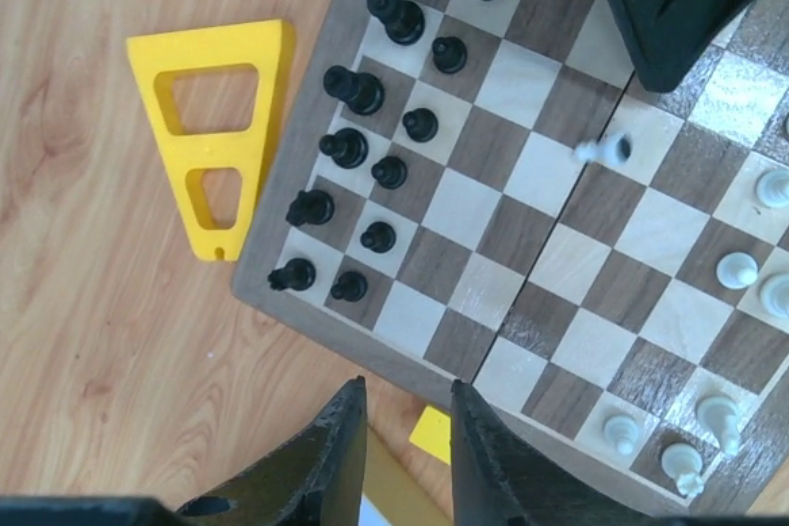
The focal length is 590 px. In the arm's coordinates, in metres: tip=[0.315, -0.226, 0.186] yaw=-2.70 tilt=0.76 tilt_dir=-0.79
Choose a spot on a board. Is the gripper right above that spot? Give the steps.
Board: at (548, 298)
Where the gripper would land: (499, 309)
Offset right in the picture: about 0.023 m
Offset up in the picture: about 0.007 m
Picture right, in the arm's axes = (cos(yaw), sin(yaw)) = (cos(-2.70), sin(-2.70)) = (-0.904, -0.427)
Picture up, in the arm's axes = (-sin(yaw), cos(yaw)) = (0.427, -0.904)
Move = offset right * picture right + offset up * picture up = 0.023 * (-0.904, -0.427) + 0.007 * (0.427, -0.904) = (-0.018, -0.016) m
Goal = tip + move = (0.315, -0.226) + (-0.018, -0.016) = (0.297, -0.242) m
Distance to move = sqrt((-0.018)^2 + (-0.016)^2) = 0.024 m
Lined up (within 0.02 m)? 0.024 >= 0.02, so no
